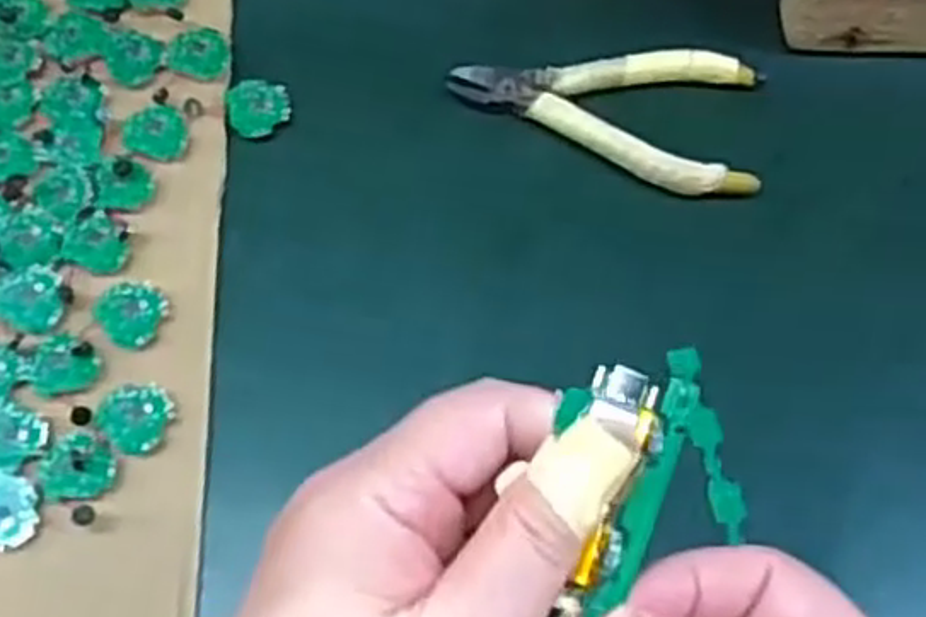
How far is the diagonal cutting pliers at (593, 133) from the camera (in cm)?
44.9
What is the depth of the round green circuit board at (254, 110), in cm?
44.0
